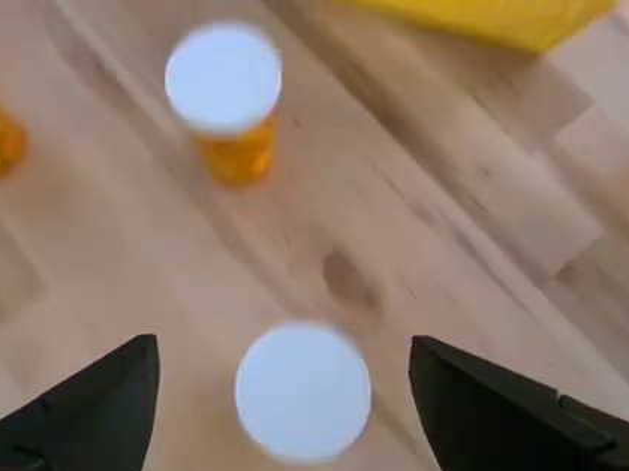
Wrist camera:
How far in front of the end effector tip, along its axis, is the yellow basket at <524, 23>? 6.0 inches
Which way, and how far, should the hand shift sideways to be centered on the yellow basket? right: 4.6 inches
The white cap at <304, 391>, left or right of the fingertips, and how much? right: 0.4 inches
